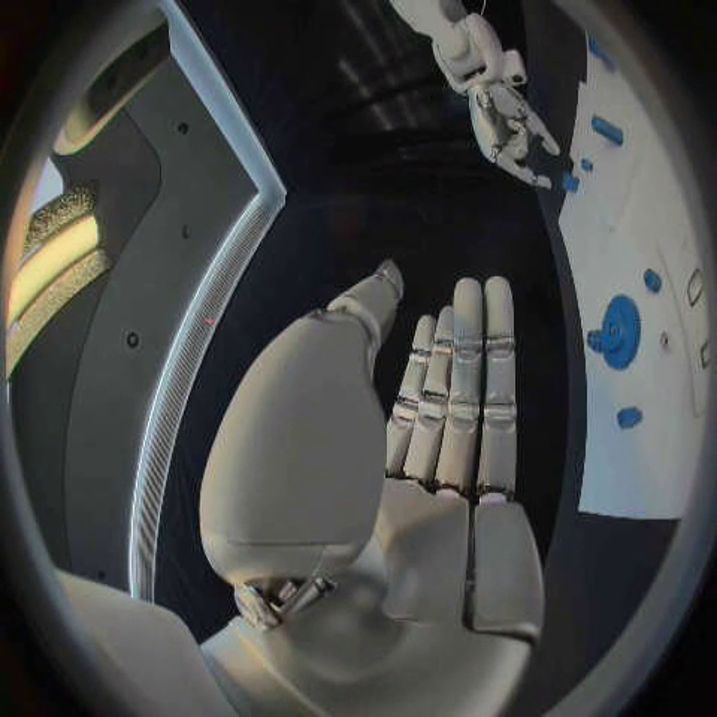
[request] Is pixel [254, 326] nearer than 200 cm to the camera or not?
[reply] Yes.
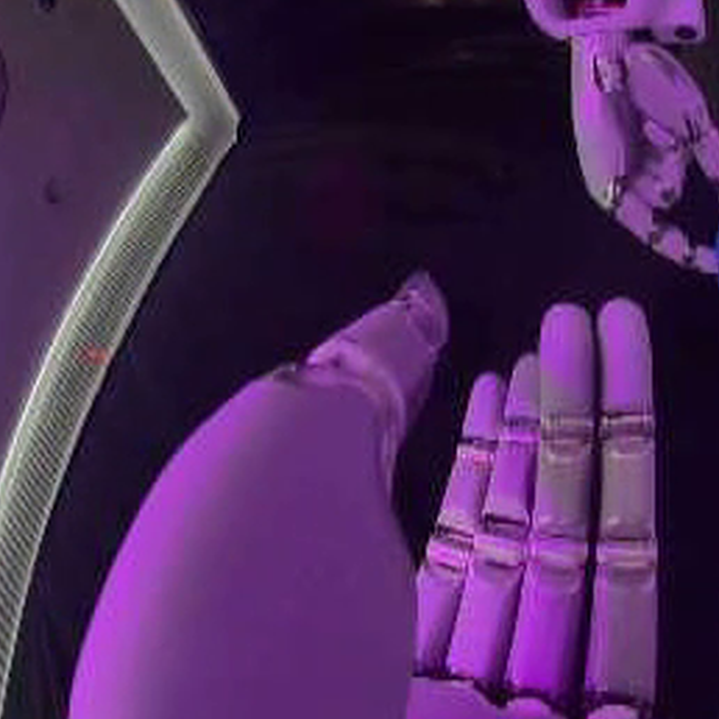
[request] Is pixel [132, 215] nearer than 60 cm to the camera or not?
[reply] No.
